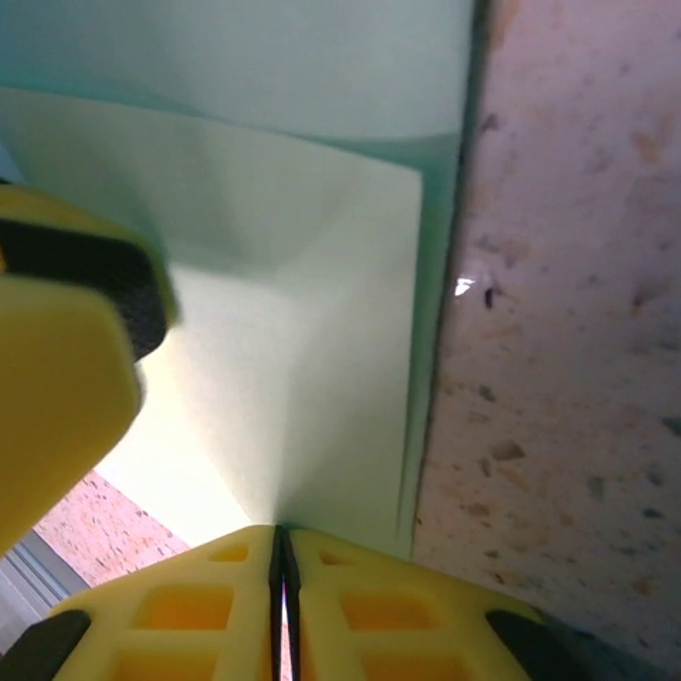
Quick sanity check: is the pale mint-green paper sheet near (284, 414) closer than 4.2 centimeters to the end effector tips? yes
